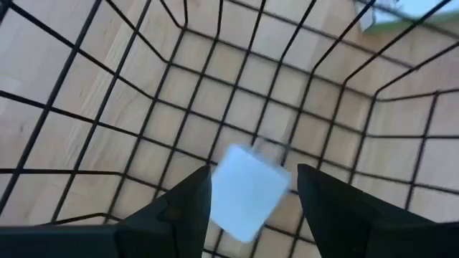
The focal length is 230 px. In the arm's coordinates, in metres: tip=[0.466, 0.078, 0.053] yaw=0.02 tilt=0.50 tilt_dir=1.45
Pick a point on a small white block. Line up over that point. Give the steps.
Small white block: pixel (247, 193)
Spot straight below the gripper: (245, 170)
Offset right in the image ≈ 0.001 m
Offset up in the image ≈ -0.013 m
Image right, in the arm's axes = (cos(yaw), sin(yaw)) = (cos(0.02), sin(0.02)) = (1.000, 0.020)
Image up, in the arm's axes = (-sin(yaw), cos(yaw)) = (-0.020, 1.000)
Move = offset right × image right + offset up × image up = 0.001 × (1.000, 0.020) + (-0.013) × (-0.020, 1.000) = (0.001, -0.013) m
Goal = tip + move = (0.466, 0.078) + (0.001, -0.013) = (0.467, 0.065) m
Distance to move = √(0.001² + (-0.013)²) = 0.013 m
Lined up before the move (within 0.02 m)? 0.013 < 0.02, so yes
